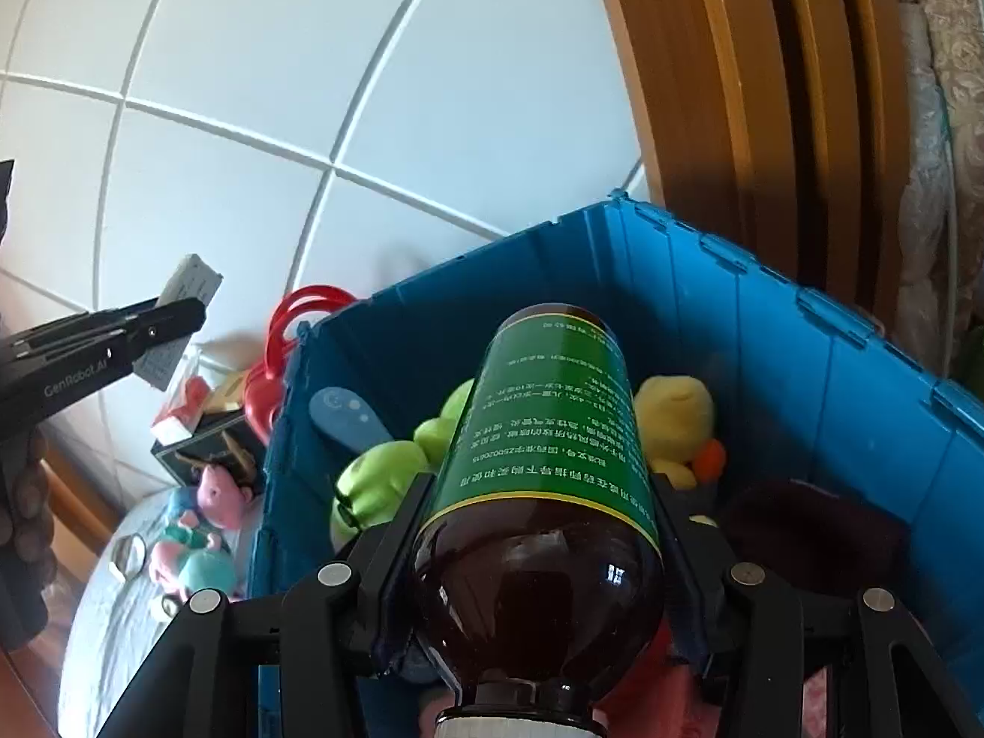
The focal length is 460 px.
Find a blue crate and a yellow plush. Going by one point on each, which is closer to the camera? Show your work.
Blue crate: at (815, 400), depth ≈ 28.6 cm
Yellow plush: at (673, 407), depth ≈ 40.1 cm
Compare the depths: 28.6 < 40.1
Closer: blue crate
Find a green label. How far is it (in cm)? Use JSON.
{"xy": [549, 420], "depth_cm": 10.1}
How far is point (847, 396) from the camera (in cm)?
25.4
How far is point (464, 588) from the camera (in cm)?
7.5
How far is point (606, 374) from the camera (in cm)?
12.9
